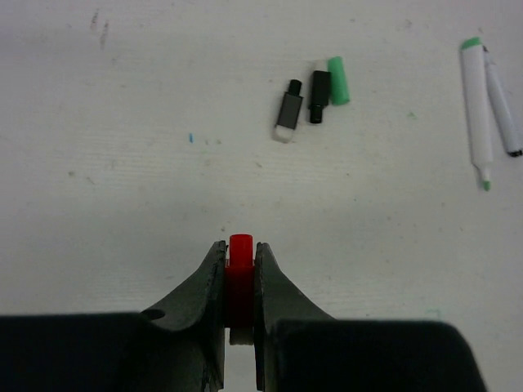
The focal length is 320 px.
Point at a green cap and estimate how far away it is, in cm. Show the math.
Pixel: (338, 79)
Edge pixels: (335, 56), (340, 104)
Apparent span = √((340 − 335)² + (104 − 56)²) = 48 px
Actual span ≈ 3.2 cm
Depth = focal length × actual span / apparent span = 320 × 3.2 / 48 = 21.3 cm
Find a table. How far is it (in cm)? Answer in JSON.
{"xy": [122, 163], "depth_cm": 20.2}
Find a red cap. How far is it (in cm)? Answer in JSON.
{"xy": [241, 276], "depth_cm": 11.2}
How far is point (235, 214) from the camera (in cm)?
21.2
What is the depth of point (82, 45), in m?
0.200
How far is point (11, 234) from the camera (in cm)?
19.3
